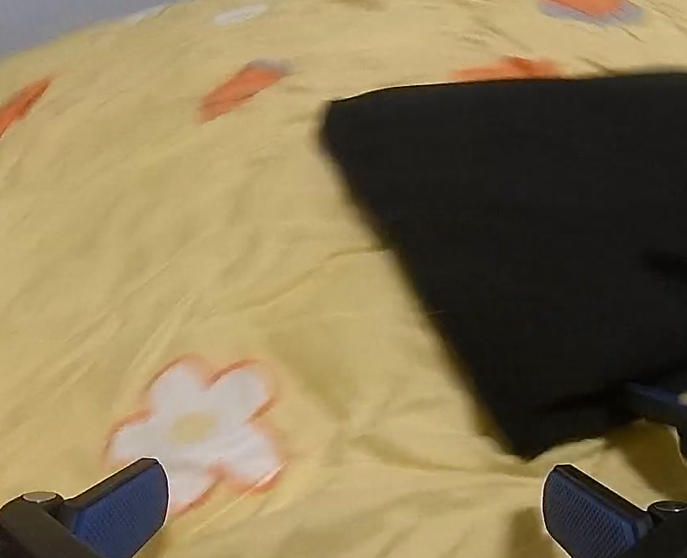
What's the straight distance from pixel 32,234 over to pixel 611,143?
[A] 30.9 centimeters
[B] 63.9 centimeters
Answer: A
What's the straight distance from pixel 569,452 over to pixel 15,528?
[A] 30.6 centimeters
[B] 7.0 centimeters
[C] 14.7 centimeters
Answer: C
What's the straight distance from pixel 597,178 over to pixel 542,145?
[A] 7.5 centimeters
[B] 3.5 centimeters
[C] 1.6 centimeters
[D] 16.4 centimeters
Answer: B
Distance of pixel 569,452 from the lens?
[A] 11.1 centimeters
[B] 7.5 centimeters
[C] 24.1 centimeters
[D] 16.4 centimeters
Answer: D
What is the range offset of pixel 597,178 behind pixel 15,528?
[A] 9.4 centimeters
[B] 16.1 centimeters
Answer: B
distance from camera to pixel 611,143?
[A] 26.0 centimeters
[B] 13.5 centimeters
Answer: A
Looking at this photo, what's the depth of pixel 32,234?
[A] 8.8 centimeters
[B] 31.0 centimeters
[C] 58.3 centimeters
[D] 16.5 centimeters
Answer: B
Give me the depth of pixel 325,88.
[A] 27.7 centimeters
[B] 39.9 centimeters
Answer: B
